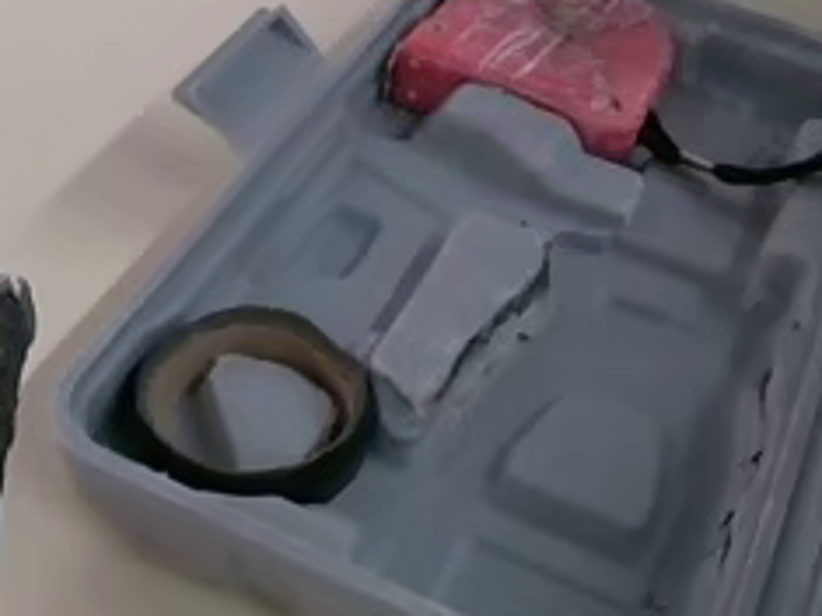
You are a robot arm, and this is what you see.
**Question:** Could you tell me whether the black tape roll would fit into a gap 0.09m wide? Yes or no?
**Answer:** yes

